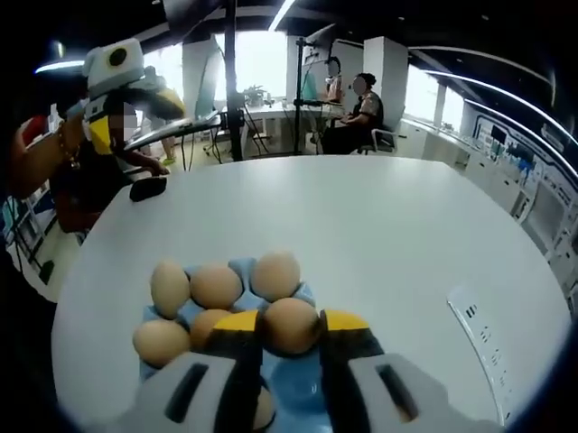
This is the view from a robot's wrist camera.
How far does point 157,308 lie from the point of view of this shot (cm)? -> 11.7 centimetres.
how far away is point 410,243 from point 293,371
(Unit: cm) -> 22.3 centimetres.
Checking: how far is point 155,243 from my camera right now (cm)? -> 21.7 centimetres.
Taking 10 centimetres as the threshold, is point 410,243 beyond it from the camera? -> Yes.
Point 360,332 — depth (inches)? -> 3.0 inches.
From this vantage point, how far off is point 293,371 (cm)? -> 9.4 centimetres.
